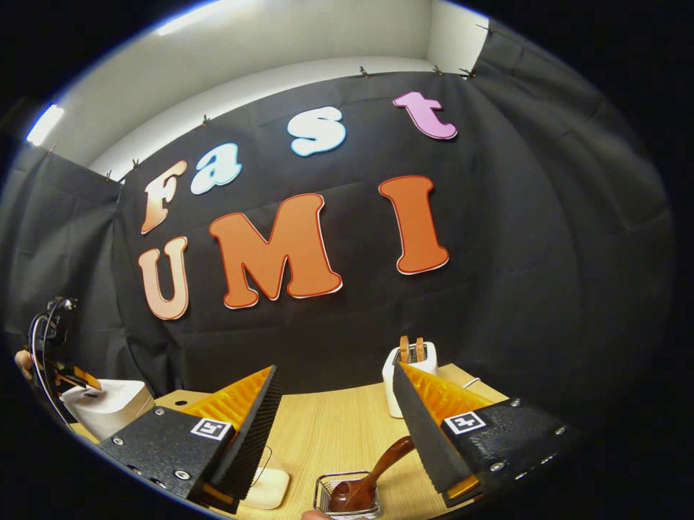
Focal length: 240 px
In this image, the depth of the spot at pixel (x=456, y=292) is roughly 0.607 metres.
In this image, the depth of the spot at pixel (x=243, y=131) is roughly 0.701 metres.
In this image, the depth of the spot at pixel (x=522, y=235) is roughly 0.558 metres.
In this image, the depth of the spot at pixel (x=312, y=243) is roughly 0.602 metres.
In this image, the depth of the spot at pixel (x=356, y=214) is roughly 0.609 metres.
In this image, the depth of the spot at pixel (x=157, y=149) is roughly 0.826 metres.
